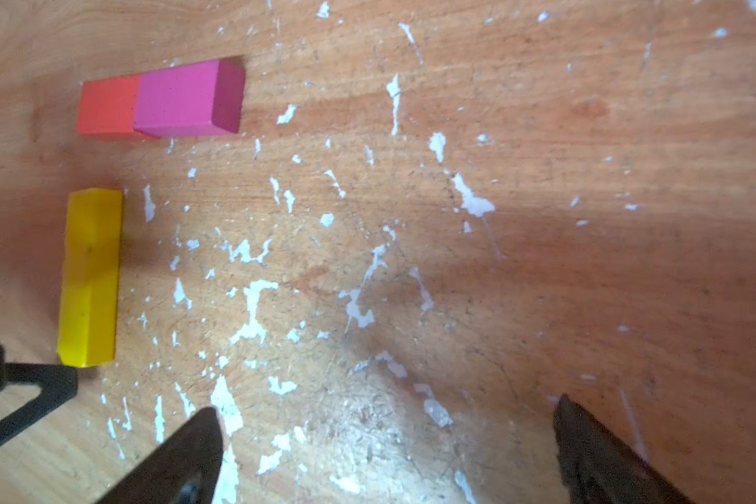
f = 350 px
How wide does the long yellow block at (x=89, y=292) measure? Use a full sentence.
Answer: The physical width of the long yellow block at (x=89, y=292) comes out to 3.0 centimetres.
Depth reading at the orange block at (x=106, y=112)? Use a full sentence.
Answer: The orange block at (x=106, y=112) has a depth from the camera of 19.7 centimetres.
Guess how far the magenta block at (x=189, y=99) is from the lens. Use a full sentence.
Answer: The distance from the camera to the magenta block at (x=189, y=99) comes out to 16.6 centimetres.
